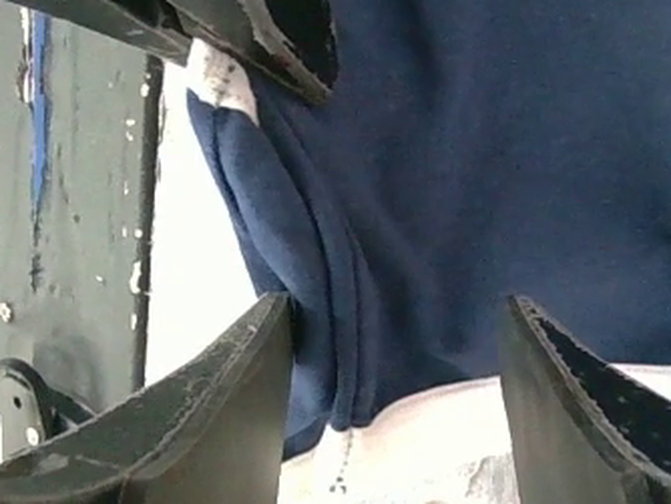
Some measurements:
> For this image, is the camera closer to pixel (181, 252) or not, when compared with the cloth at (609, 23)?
no
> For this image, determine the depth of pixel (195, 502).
8.3 centimeters
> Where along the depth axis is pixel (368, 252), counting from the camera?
15.4 centimeters
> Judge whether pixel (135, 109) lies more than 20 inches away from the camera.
no
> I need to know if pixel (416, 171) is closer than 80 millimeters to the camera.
no
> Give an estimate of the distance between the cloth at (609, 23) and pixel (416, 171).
5.1 centimeters
